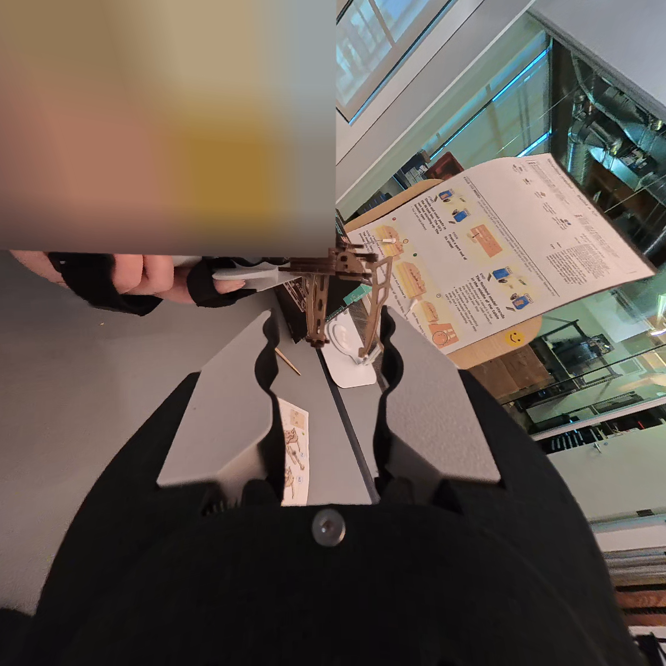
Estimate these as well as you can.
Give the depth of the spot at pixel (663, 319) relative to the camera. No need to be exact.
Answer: ~167 in
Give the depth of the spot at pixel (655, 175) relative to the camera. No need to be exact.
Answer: ~116 in
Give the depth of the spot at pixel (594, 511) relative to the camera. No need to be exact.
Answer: ~119 in
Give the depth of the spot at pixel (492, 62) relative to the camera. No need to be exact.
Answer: ~106 in
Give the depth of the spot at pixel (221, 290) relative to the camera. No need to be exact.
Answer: ~8 in
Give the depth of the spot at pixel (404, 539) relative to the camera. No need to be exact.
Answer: ~2 in
